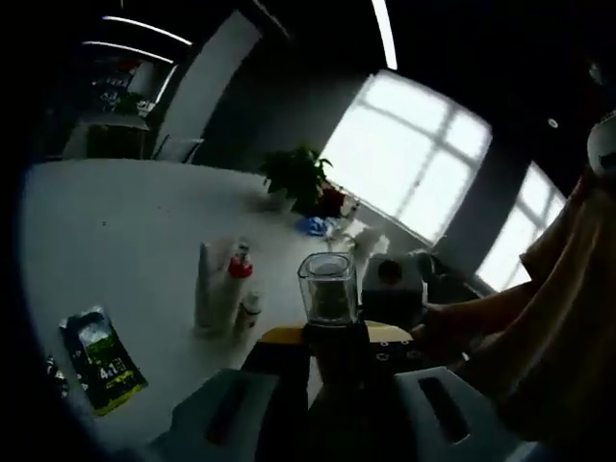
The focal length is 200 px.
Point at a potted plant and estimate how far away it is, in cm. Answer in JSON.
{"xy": [294, 172], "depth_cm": 95.7}
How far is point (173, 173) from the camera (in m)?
0.727
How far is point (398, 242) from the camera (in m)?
2.276
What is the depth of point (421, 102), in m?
1.906
